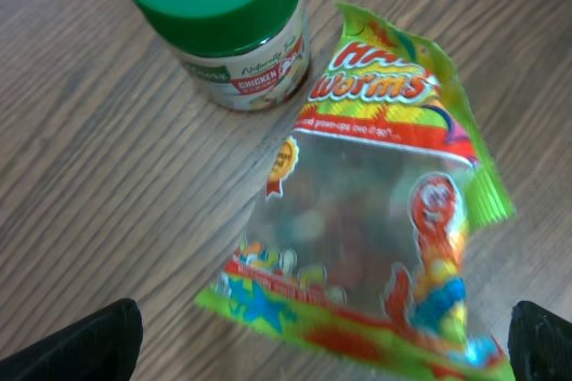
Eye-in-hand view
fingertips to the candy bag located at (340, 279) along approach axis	4 cm
